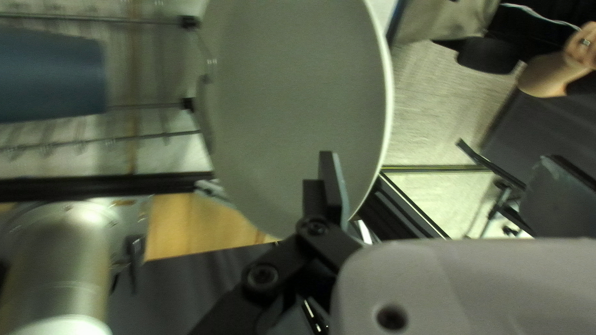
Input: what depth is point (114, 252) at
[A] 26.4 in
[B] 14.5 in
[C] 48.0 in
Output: [B]
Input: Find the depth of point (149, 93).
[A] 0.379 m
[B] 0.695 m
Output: [A]
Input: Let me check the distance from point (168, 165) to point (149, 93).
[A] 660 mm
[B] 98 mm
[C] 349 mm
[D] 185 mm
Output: [B]
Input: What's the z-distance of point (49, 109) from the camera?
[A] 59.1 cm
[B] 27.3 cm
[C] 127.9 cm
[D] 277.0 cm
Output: [B]
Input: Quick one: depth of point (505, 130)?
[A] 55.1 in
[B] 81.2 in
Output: [B]
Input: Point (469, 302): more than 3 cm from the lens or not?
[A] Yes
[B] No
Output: [A]
